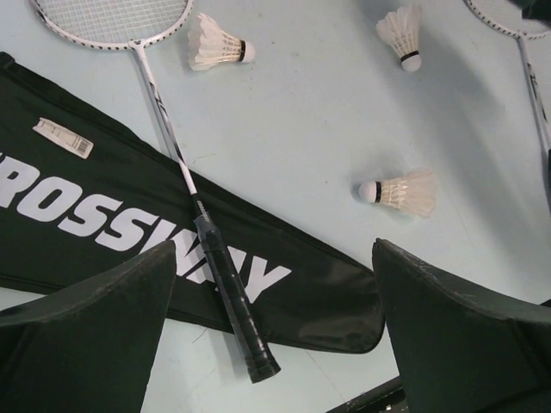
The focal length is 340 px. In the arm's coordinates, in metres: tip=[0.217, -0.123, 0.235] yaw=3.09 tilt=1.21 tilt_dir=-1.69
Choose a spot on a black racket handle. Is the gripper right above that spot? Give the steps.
Black racket handle: at (263, 366)
Where the gripper would land: (242, 290)
Error right in the image ≈ 0.022 m
Error up in the image ≈ -0.069 m
Image right, in the arm's axes = (cos(yaw), sin(yaw)) = (cos(3.09), sin(3.09)) = (-0.999, 0.052)
Image up, in the arm's axes = (-sin(yaw), cos(yaw)) = (-0.052, -0.999)
Move = error right * image right + error up * image up = 0.022 * (-0.999, 0.052) + (-0.069) * (-0.052, -0.999) = (-0.018, 0.070) m
New position = tip + move = (0.217, -0.123) + (-0.018, 0.070) = (0.199, -0.053) m
Length of the move = sqrt((-0.018)^2 + 0.070^2) = 0.072 m
Lined up (within 0.02 m)? 0.072 >= 0.02, so no
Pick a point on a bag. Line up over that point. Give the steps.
Bag: at (90, 197)
Where the gripper would land: (242, 290)
Error right in the image ≈ -0.164 m
Error up in the image ≈ 0.098 m
Image right, in the arm's axes = (cos(yaw), sin(yaw)) = (cos(3.09), sin(3.09)) = (-0.999, 0.052)
Image up, in the arm's axes = (-sin(yaw), cos(yaw)) = (-0.052, -0.999)
Move = error right * image right + error up * image up = -0.164 * (-0.999, 0.052) + 0.098 * (-0.052, -0.999) = (0.159, -0.106) m
New position = tip + move = (0.217, -0.123) + (0.159, -0.106) = (0.376, -0.229) m
Length of the move = sqrt(0.159^2 + (-0.106)^2) = 0.191 m
Lined up to begin with (within 0.02 m)? 0.191 >= 0.02, so no
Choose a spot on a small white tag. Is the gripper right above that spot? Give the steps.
Small white tag: at (54, 132)
Where the gripper would land: (242, 290)
Error right in the image ≈ -0.209 m
Error up in the image ≈ 0.165 m
Image right, in the arm's axes = (cos(yaw), sin(yaw)) = (cos(3.09), sin(3.09)) = (-0.999, 0.052)
Image up, in the arm's axes = (-sin(yaw), cos(yaw)) = (-0.052, -0.999)
Move = error right * image right + error up * image up = -0.209 * (-0.999, 0.052) + 0.165 * (-0.052, -0.999) = (0.200, -0.176) m
New position = tip + move = (0.217, -0.123) + (0.200, -0.176) = (0.417, -0.299) m
Length of the move = sqrt(0.200^2 + (-0.176)^2) = 0.266 m
Lined up (within 0.02 m)? 0.266 >= 0.02, so no
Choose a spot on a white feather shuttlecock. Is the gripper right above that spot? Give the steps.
White feather shuttlecock: at (213, 46)
Where the gripper would land: (242, 290)
Error right in the image ≈ -0.046 m
Error up in the image ≈ 0.285 m
Image right, in the arm's axes = (cos(yaw), sin(yaw)) = (cos(3.09), sin(3.09)) = (-0.999, 0.052)
Image up, in the arm's axes = (-sin(yaw), cos(yaw)) = (-0.052, -0.999)
Move = error right * image right + error up * image up = -0.046 * (-0.999, 0.052) + 0.285 * (-0.052, -0.999) = (0.031, -0.287) m
New position = tip + move = (0.217, -0.123) + (0.031, -0.287) = (0.248, -0.410) m
Length of the move = sqrt(0.031^2 + (-0.287)^2) = 0.289 m
Lined up (within 0.02 m)? 0.289 >= 0.02, so no
